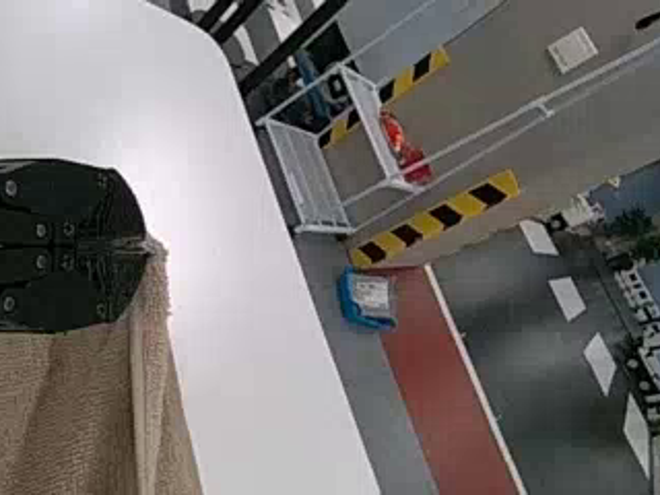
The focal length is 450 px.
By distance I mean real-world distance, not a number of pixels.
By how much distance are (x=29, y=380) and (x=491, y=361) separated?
330.5 cm

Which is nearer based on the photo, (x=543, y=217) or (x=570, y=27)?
(x=570, y=27)

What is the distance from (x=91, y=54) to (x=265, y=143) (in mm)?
1708

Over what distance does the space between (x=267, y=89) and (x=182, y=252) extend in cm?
215.1

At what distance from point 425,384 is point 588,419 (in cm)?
306.6

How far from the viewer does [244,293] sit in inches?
13.68

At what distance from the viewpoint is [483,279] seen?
386.9 centimetres

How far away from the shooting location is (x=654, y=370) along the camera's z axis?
25.329 ft

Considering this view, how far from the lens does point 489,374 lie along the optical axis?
3055 millimetres

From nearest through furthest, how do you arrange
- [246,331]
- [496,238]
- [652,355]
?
[246,331] → [496,238] → [652,355]

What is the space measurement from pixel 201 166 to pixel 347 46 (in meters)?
2.057

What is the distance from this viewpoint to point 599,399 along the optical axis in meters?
5.204

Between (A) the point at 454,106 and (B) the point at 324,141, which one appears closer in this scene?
(A) the point at 454,106

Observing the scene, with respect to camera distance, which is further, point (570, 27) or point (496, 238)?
point (496, 238)

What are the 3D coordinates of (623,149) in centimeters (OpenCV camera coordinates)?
(112.2, -37.7, 179.1)

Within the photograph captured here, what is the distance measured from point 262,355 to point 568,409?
4541 mm

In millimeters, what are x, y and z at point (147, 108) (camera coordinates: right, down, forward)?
(-148, -113, 350)

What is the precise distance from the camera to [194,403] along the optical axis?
0.903 feet

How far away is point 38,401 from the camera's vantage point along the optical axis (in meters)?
0.209

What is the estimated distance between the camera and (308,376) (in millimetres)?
364

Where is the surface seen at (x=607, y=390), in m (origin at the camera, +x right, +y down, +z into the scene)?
(3.375, 1.754, 5.707)

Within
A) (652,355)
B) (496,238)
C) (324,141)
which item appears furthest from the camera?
(652,355)

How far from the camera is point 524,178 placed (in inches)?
69.43
